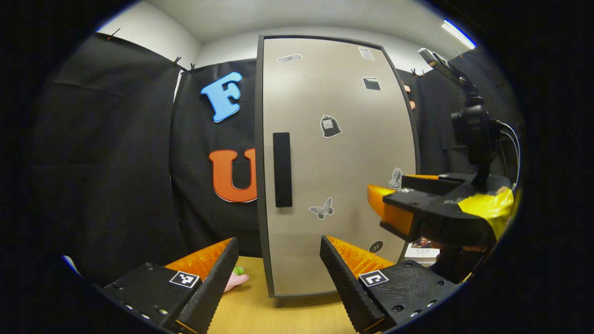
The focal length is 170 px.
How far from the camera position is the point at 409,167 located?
327 mm

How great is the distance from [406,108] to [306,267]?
0.493 m

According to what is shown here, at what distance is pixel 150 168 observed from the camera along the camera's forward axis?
0.596 m

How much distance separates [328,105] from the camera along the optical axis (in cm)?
31.7

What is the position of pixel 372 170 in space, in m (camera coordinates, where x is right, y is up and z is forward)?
(0.157, -0.008, 0.320)

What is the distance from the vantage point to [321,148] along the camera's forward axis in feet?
1.027

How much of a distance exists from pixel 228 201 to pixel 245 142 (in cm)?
35.8

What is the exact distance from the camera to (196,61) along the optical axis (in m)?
0.888

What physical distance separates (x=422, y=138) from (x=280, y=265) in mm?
1185

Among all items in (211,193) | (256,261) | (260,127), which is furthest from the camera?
(211,193)

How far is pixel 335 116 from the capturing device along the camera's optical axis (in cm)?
31.7

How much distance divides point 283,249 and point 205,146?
763 mm

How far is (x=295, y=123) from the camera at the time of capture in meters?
0.311

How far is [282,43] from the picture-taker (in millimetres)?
319

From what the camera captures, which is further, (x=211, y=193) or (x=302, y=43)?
(x=211, y=193)

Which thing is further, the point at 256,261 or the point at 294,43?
the point at 256,261

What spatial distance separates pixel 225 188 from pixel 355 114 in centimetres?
72.3

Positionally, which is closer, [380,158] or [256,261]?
[380,158]

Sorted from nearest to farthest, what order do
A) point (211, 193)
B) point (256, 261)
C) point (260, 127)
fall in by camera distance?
point (260, 127) → point (256, 261) → point (211, 193)

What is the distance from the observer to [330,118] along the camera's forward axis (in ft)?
1.037

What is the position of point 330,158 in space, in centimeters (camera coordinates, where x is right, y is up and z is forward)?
(6.5, 1.9, 31.4)

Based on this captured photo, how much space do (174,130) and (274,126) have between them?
0.853 metres

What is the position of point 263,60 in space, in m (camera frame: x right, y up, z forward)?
(-0.074, 0.290, 0.315)
